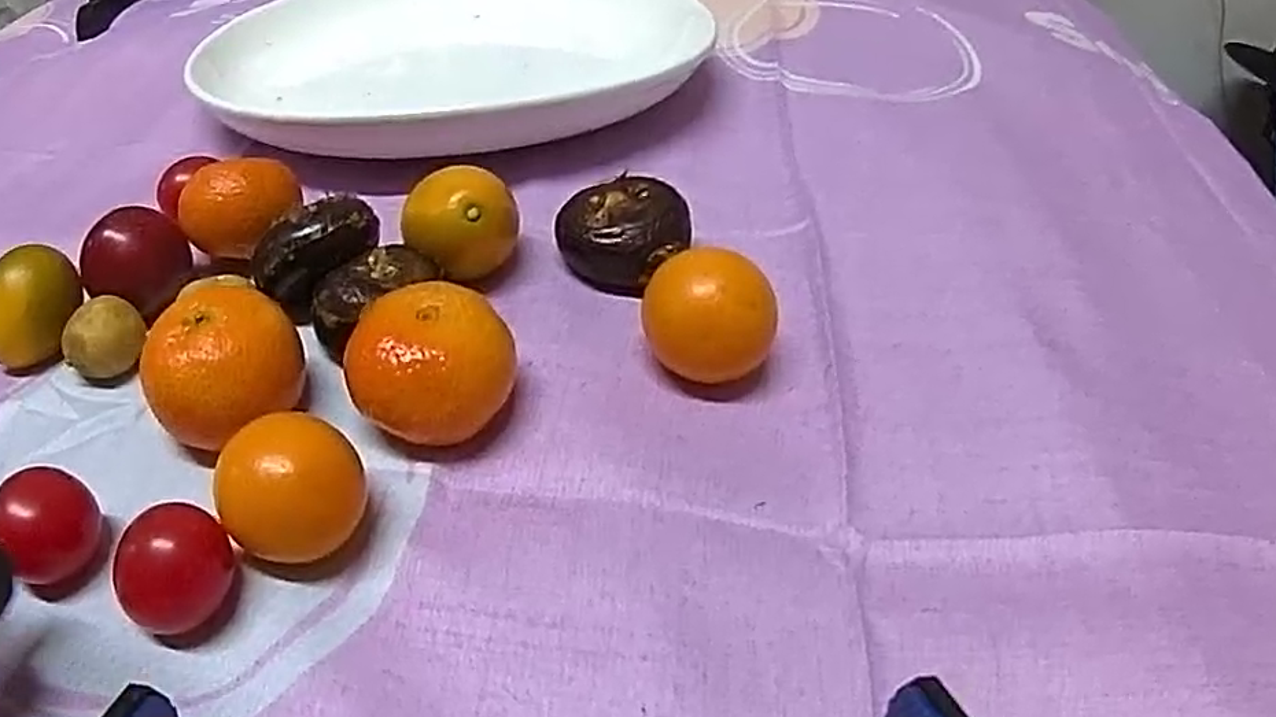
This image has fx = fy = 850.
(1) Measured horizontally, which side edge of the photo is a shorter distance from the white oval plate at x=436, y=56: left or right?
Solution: left
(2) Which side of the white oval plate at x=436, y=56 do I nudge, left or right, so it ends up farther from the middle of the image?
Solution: right
